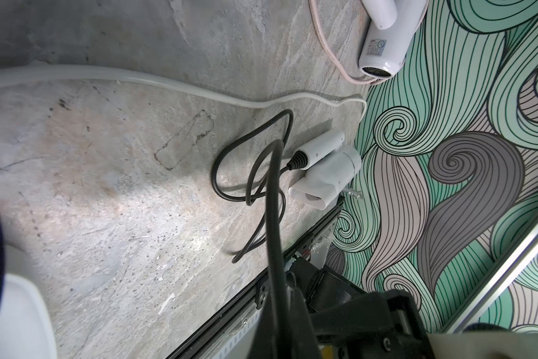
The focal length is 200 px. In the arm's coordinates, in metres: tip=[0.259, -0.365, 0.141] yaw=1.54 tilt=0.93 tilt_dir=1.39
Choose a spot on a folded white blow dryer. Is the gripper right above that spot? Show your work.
Folded white blow dryer: pixel (327, 167)
Going straight down, the gripper lands at: (153, 193)
Error right in the image ≈ 0.234 m
Error up in the image ≈ -0.071 m (as if seen from straight overhead; perspective puts the point's pixel above the landing spot)
Image right, in the arm's axes = (cos(yaw), sin(yaw)) = (cos(1.54), sin(1.54)) = (0.031, 1.000)
Image up, in the arm's axes = (-sin(yaw), cos(yaw)) = (-1.000, 0.031)
Move = error right · image right + error up · image up = 0.234 · (0.031, 1.000) + (-0.071) · (-1.000, 0.031) = (0.078, 0.232) m
Goal = tip + move = (0.259, -0.365) + (0.078, 0.232) = (0.337, -0.133) m
Distance to move = √(0.078² + 0.232²) = 0.245 m
Lined up (within 0.02 m)? 0.245 ≥ 0.02, so no
